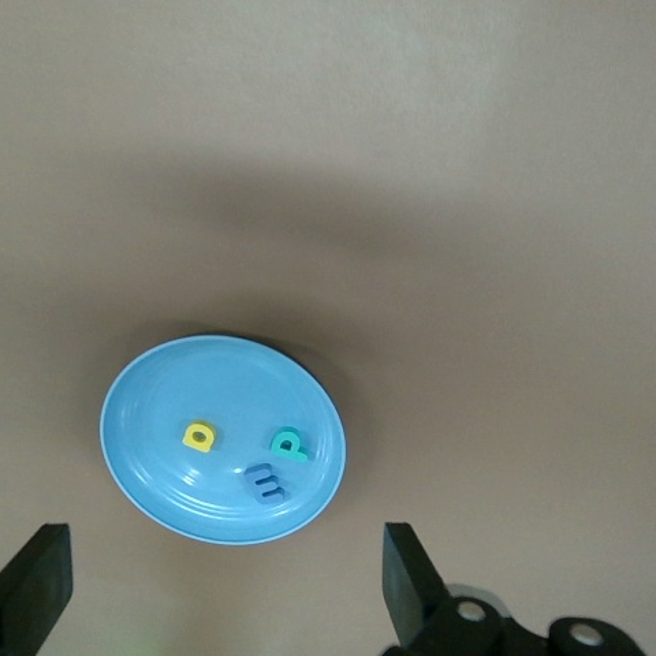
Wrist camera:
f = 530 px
Not the length, the width: how wide is the blue plate? Roughly is fine. about 20 cm
Compute the depth of the blue plate in camera coordinates. Roughly is fine. about 44 cm
